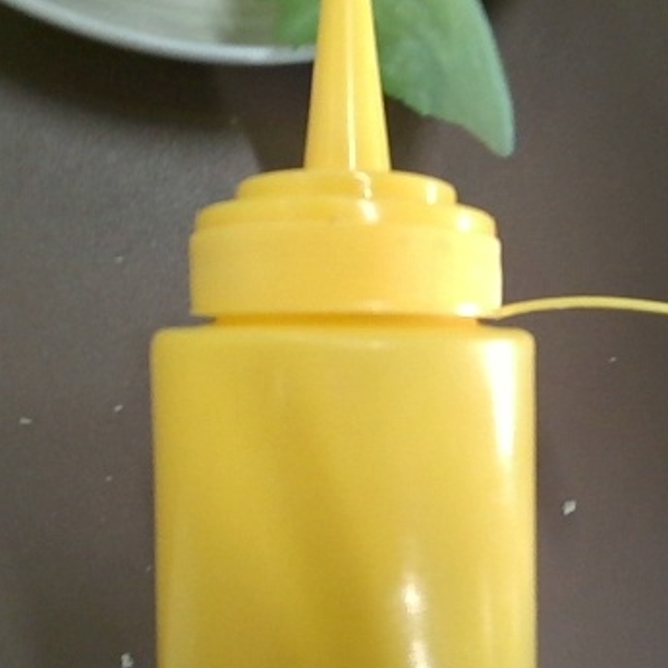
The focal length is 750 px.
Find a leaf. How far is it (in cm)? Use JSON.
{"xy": [443, 66], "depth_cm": 13.7}
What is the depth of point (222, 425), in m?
0.079
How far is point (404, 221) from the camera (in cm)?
8.2
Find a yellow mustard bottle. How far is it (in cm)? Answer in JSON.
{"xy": [344, 423], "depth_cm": 7.8}
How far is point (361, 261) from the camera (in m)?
0.080
